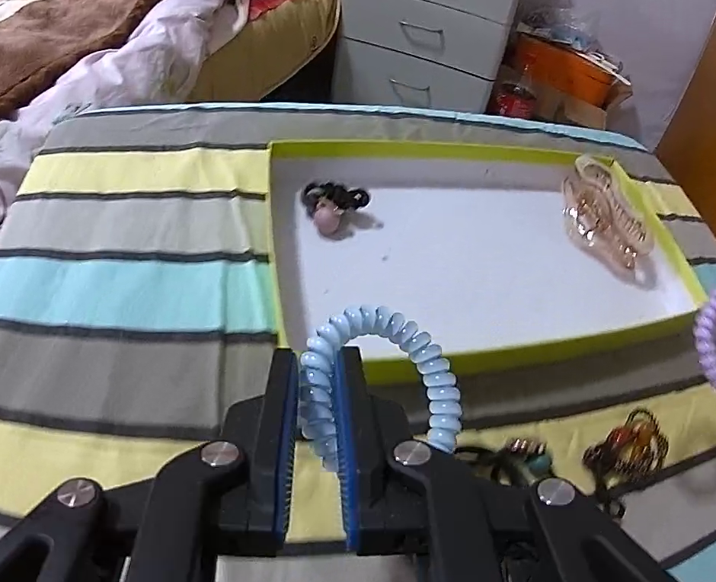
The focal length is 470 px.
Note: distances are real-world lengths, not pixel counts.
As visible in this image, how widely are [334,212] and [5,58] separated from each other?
0.526m

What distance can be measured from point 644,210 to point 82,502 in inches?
14.75

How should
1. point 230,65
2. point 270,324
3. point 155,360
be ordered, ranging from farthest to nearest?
1. point 230,65
2. point 270,324
3. point 155,360

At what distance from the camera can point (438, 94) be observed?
1.021 metres

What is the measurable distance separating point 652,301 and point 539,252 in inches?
3.84

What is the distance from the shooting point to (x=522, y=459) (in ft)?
0.648

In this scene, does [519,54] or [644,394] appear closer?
[644,394]

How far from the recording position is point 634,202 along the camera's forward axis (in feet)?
1.041

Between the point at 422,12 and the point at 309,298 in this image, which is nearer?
the point at 309,298

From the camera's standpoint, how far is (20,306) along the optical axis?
0.208 m

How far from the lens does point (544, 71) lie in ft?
3.524

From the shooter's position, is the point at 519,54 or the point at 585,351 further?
the point at 519,54

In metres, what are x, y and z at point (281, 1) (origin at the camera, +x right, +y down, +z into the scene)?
(-0.144, -0.577, 0.799)

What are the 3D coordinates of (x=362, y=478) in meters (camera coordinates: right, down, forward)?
(0.001, 0.033, 0.077)

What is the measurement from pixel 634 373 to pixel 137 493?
27.7 centimetres

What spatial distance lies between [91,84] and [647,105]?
5.003 ft

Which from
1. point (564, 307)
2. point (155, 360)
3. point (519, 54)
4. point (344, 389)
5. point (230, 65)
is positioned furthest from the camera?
point (519, 54)

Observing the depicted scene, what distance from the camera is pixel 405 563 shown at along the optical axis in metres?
0.175

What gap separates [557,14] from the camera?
42.58 inches

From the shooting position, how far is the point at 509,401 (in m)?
0.229

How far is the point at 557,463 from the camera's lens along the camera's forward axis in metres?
0.211

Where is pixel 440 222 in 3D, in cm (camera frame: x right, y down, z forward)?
(5.3, -4.3, 29.6)

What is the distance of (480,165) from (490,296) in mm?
105
